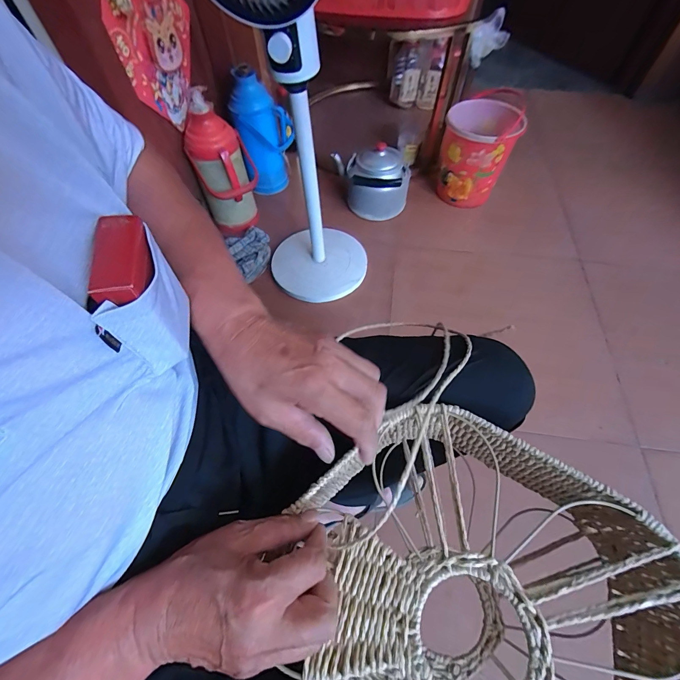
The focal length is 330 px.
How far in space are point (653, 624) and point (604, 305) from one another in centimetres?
116.9

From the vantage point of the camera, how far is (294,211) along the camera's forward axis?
1.276 metres

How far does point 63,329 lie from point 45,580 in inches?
5.91

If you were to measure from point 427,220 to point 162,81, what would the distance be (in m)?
0.896

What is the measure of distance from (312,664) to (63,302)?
0.972 ft

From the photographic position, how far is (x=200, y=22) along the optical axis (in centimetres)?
92.3

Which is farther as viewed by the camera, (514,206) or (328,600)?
(514,206)

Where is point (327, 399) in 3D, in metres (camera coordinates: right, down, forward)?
(-0.010, 0.044, 0.245)

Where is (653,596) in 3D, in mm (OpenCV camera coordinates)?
(239, 196, 254)

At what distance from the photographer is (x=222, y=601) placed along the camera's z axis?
22.0 centimetres

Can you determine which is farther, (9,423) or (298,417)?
(298,417)

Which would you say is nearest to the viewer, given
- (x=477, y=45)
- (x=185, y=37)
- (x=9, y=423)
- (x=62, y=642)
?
(x=9, y=423)

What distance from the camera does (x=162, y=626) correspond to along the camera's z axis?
0.739ft

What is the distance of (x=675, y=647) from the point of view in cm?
26.8

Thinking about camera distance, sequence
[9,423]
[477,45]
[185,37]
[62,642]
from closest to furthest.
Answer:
1. [9,423]
2. [62,642]
3. [185,37]
4. [477,45]

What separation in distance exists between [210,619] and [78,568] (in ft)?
0.291

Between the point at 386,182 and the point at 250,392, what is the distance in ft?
3.240

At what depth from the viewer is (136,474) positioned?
22.9cm

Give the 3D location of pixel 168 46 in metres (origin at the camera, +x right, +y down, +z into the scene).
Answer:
(-0.425, -0.726, 0.822)

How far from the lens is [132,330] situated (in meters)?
0.202

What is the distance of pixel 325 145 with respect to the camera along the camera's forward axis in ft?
5.485

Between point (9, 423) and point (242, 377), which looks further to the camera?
point (242, 377)

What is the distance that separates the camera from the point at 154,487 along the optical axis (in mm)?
240
